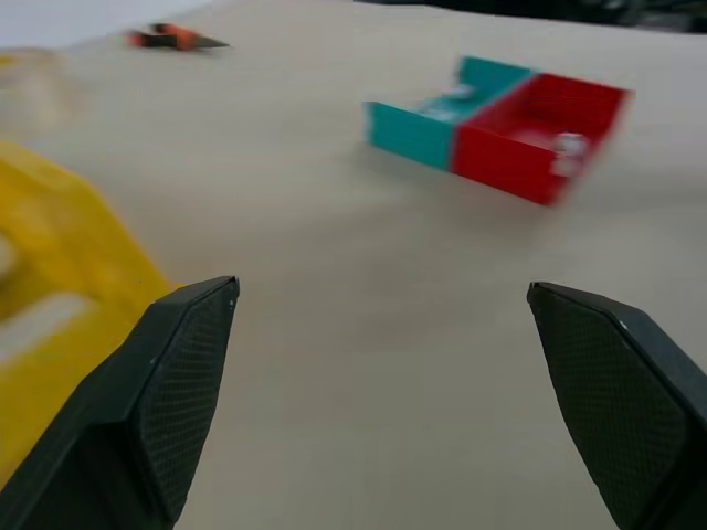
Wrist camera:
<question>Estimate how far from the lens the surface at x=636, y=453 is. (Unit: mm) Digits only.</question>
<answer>65</answer>
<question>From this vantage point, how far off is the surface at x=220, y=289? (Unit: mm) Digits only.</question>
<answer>90</answer>
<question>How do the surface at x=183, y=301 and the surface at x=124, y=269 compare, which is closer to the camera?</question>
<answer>surface at x=183, y=301</answer>
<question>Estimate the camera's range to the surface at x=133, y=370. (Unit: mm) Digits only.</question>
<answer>63</answer>
